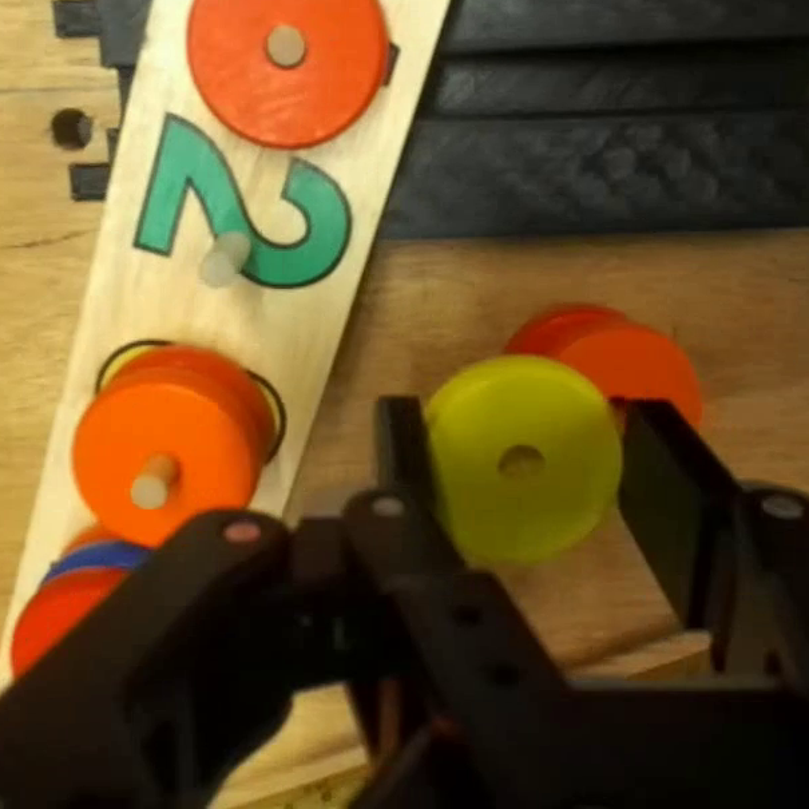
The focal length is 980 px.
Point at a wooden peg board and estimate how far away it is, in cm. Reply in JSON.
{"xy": [272, 325], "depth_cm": 20.0}
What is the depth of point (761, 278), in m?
0.222
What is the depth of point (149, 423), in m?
0.185
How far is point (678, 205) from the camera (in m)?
0.204
